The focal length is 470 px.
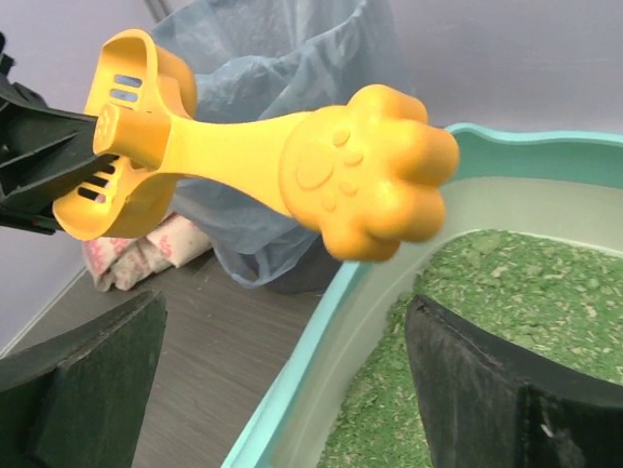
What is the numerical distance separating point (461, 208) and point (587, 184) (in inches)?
4.85

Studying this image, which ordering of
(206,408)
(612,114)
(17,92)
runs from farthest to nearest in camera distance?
(612,114) > (206,408) > (17,92)

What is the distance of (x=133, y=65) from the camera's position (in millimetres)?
247

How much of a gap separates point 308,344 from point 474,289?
0.217 metres

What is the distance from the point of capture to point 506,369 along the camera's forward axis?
0.283 ft

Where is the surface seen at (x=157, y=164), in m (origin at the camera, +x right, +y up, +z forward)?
(-0.056, 0.025, 0.168)

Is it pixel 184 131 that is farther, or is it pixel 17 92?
pixel 17 92

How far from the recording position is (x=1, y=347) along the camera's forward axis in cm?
75.6

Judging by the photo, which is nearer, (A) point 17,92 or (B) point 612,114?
(A) point 17,92

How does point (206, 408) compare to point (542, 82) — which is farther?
point (542, 82)

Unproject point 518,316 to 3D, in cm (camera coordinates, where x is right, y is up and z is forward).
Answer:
(19.9, -7.9, 45.6)

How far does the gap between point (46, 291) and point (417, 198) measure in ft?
2.825

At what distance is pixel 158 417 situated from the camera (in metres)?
0.524

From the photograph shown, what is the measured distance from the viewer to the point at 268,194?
0.127 meters

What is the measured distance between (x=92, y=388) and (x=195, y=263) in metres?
0.606

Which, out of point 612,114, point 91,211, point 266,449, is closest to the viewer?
point 91,211

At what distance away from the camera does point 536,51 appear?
592 mm

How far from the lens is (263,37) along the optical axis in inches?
21.19

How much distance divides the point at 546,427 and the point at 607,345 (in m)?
0.422

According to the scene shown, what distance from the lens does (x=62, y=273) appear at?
0.818m

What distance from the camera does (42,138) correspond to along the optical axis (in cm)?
26.5

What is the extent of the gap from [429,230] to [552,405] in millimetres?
48

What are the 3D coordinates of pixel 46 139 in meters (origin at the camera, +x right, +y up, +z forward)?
(-0.154, 0.054, 0.264)
